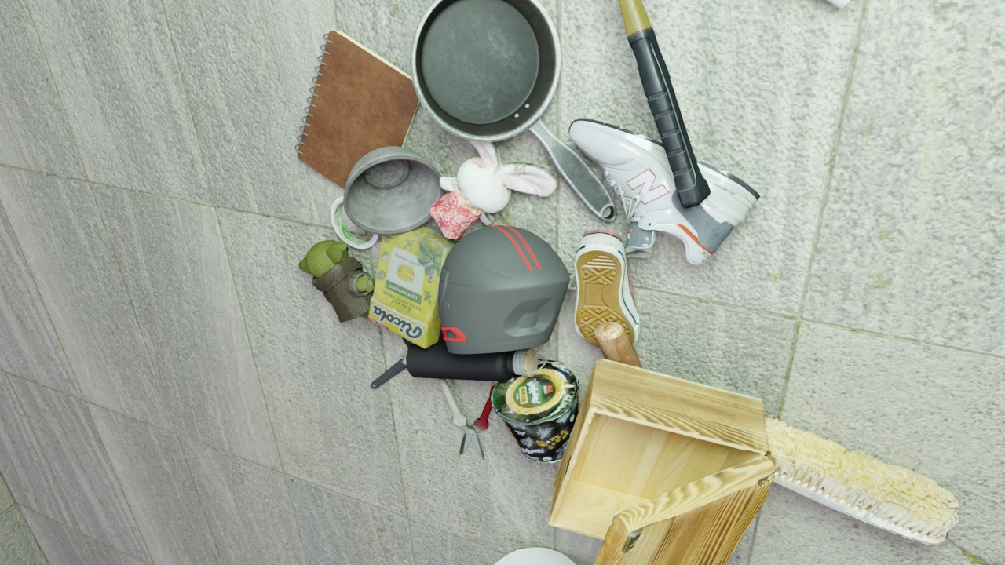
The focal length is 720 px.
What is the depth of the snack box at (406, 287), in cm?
112.1
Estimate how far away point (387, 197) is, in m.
1.008
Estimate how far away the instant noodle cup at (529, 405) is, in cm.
112.1
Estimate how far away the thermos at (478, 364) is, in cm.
113.1
